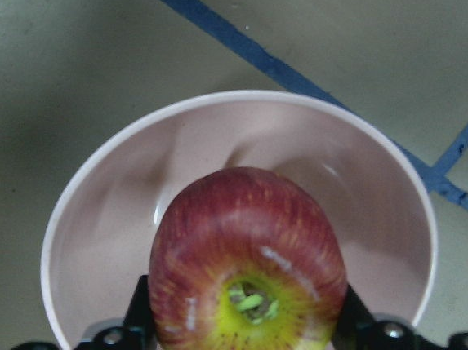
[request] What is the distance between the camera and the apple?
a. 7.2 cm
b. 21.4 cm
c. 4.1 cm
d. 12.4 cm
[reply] d.
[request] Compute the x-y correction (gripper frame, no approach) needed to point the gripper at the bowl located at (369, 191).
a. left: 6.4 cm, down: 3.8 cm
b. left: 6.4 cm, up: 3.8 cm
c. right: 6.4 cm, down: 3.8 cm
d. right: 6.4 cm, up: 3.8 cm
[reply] d.
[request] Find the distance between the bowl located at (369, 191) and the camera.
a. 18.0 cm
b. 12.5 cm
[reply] a.
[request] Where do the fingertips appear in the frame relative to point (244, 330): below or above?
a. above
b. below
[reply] a.
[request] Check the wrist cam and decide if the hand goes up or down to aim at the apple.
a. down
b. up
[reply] b.
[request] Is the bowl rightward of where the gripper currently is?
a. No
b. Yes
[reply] b.
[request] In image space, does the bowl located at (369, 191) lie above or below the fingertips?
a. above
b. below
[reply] a.
